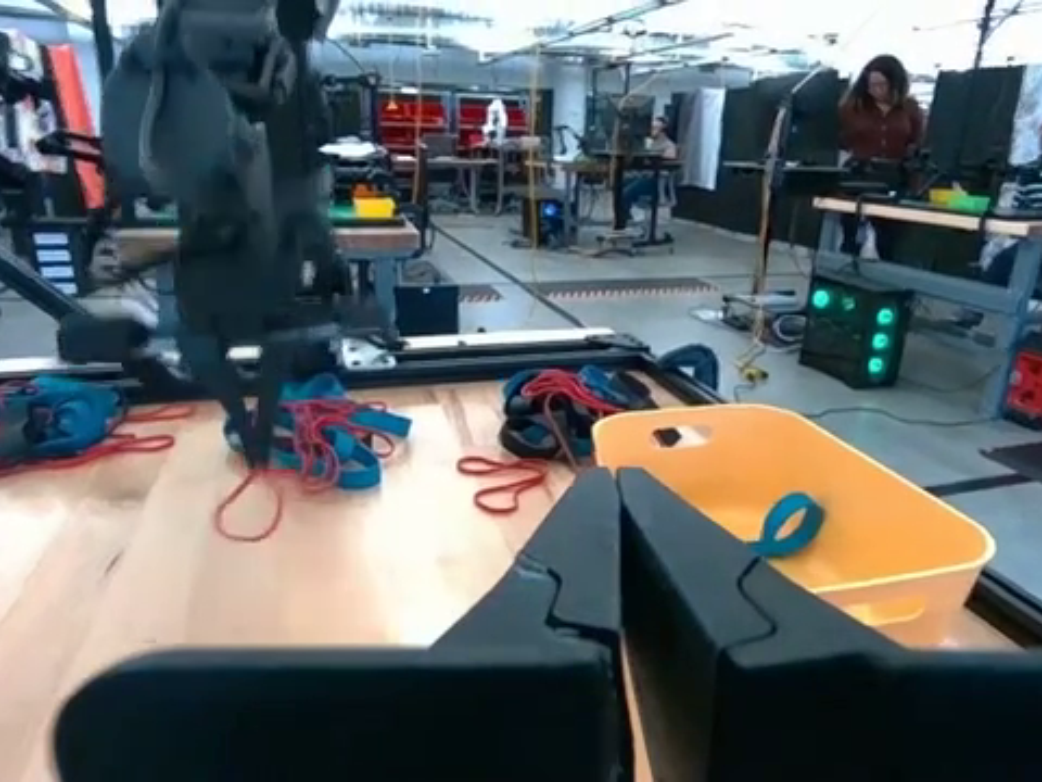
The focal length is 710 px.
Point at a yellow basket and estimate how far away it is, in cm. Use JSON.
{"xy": [897, 555], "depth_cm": 38.3}
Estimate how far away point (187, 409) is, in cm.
66.8
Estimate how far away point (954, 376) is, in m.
3.529
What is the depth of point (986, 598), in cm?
39.7
